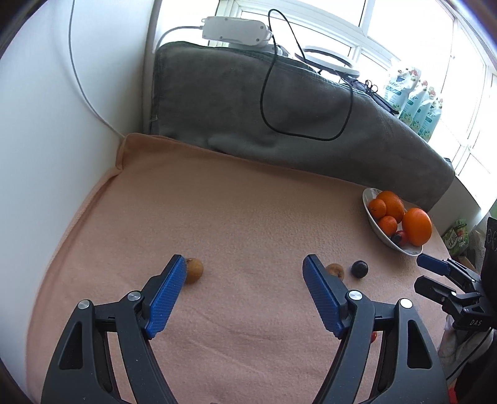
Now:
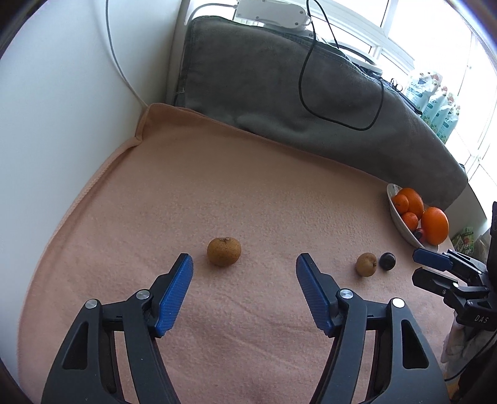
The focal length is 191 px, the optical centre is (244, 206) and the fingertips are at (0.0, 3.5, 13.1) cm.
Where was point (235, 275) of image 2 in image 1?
[200, 290]
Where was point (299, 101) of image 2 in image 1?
[262, 120]
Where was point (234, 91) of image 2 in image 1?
[202, 115]
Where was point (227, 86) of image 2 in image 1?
[196, 111]
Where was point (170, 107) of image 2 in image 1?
[145, 136]
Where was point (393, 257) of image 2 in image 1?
[365, 264]
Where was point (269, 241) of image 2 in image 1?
[233, 258]
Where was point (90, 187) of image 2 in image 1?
[79, 217]
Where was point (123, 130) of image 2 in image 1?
[103, 162]
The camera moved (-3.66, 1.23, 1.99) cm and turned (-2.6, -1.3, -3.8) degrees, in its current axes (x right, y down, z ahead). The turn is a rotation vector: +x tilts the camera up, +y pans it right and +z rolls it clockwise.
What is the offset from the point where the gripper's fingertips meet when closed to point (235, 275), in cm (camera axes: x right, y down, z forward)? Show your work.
Same point in image 1: (200, 290)
Lens distortion: too large to triangulate
Depth ≈ 15.4 cm
Right of the camera ≈ -0.8 cm
Down from the camera ≈ 5.8 cm
Offset = (right, down, depth) - fingertips = (-0.8, 5.8, 15.4) - (0.0, 3.5, 13.1) = (-0.8, 2.3, 2.3) cm
Between the fingers? no
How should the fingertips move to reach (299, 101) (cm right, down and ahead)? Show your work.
Same point in image 1: (262, 120)
Lens distortion: too large to triangulate
Depth ≈ 25.8 cm
Right of the camera ≈ 8.6 cm
Down from the camera ≈ -16.5 cm
Offset = (right, down, depth) - fingertips = (8.6, -16.5, 25.8) - (0.0, 3.5, 13.1) = (8.6, -20.0, 12.7) cm
Between the fingers? no
